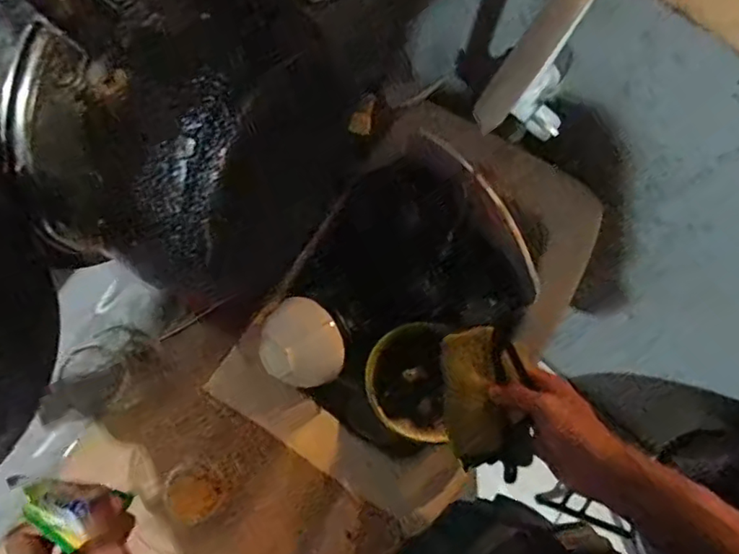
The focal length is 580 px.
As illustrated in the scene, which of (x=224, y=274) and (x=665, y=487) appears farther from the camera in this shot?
(x=224, y=274)

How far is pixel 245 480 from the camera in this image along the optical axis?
0.702 metres

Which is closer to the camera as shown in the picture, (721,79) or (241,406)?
(721,79)

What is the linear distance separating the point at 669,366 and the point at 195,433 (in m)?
0.799

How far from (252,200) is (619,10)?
1.563ft

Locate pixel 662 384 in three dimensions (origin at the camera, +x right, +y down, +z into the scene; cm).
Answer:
(54.2, 19.8, 107.3)

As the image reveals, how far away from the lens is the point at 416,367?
2.307 feet

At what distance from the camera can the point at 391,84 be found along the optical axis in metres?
0.783

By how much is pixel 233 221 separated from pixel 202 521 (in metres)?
0.371

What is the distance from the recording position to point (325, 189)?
30.33 inches

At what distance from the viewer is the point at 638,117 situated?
0.679m

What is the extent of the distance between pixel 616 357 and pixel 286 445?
69.9cm

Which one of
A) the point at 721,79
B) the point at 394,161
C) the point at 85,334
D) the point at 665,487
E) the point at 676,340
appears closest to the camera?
the point at 665,487

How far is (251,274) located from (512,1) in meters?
0.464

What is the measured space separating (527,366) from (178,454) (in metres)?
0.422

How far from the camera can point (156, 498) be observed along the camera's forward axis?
2.233 feet

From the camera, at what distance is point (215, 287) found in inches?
29.80

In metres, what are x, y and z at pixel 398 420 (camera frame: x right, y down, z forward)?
(0.035, 0.170, 0.686)

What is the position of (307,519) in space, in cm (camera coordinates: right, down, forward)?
(-7.5, 29.0, 69.4)

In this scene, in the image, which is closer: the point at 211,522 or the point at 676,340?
the point at 211,522

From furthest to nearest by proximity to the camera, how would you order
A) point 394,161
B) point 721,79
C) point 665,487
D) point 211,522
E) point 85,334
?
point 394,161, point 211,522, point 85,334, point 721,79, point 665,487

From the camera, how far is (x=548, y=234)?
828mm

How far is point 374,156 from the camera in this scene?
2.483ft
